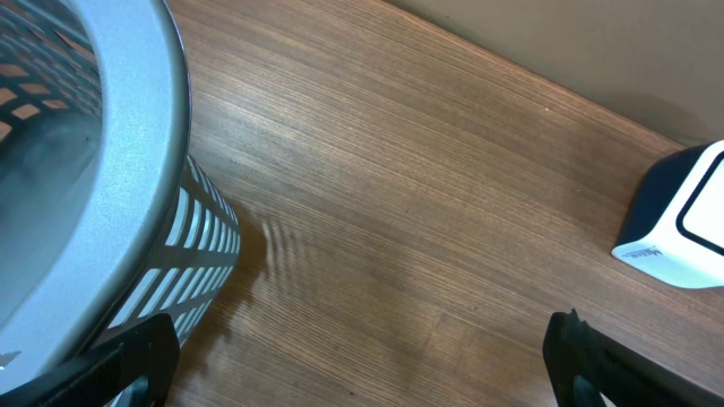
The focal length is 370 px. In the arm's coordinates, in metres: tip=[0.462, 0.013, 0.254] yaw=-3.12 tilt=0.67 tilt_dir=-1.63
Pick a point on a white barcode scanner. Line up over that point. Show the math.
White barcode scanner: pixel (670, 243)
Going straight down, the gripper lands at: (342, 296)
Gap right in the image ≈ 0.287 m
Gap up in the image ≈ 0.049 m
Image right, in the arm's axes = (cos(yaw), sin(yaw)) = (cos(-3.12), sin(-3.12)) = (-1.000, -0.022)
Image up, in the arm's axes = (-sin(yaw), cos(yaw)) = (0.022, -1.000)
Move = gap right × image right + gap up × image up = 0.287 × (-1.000, -0.022) + 0.049 × (0.022, -1.000) = (-0.286, -0.055) m
Goal = tip + move = (0.462, 0.013) + (-0.286, -0.055) = (0.176, -0.042) m
Length of the move = √((-0.286)² + (-0.055)²) = 0.291 m
Lined up to begin with (within 0.02 m)? 0.291 ≥ 0.02, so no
